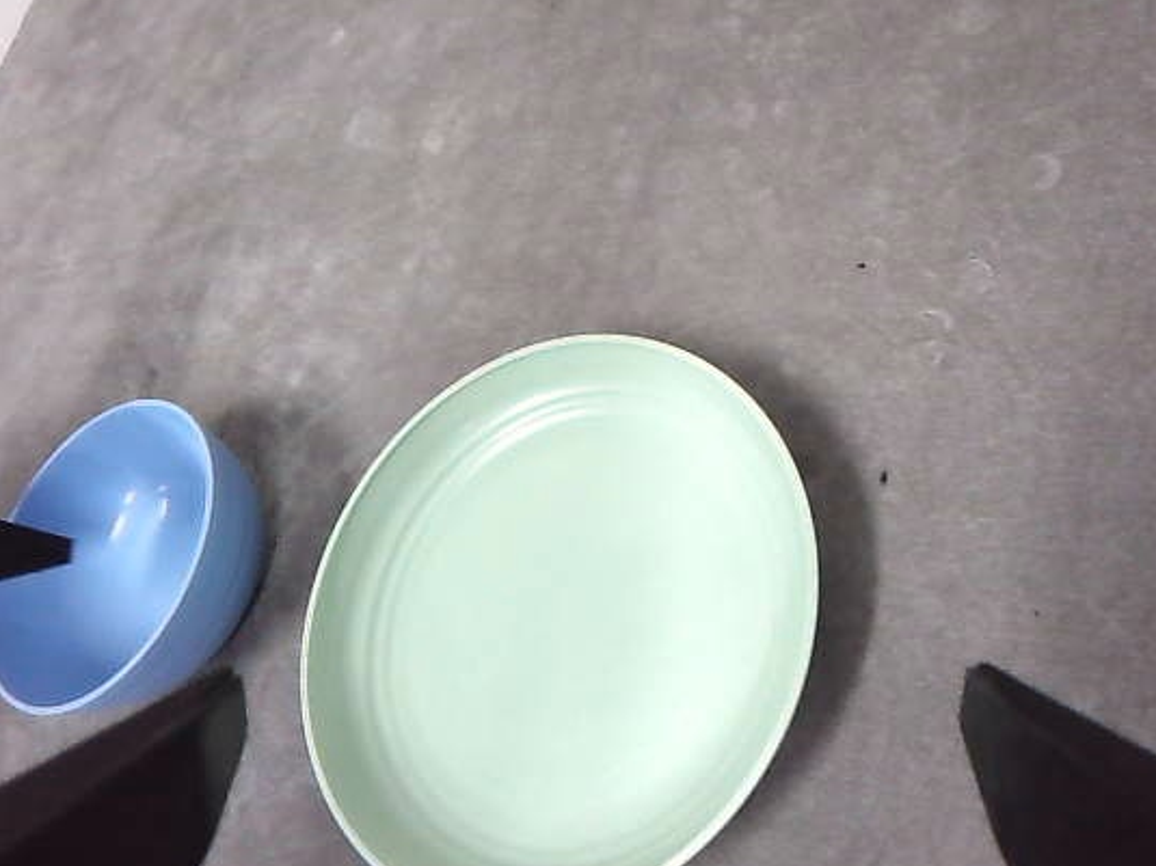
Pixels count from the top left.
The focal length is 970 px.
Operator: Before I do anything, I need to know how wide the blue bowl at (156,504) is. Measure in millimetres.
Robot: 131
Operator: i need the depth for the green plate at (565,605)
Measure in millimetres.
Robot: 350
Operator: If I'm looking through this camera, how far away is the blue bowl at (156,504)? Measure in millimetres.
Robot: 460
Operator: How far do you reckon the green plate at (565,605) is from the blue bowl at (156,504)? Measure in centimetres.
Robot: 22.7
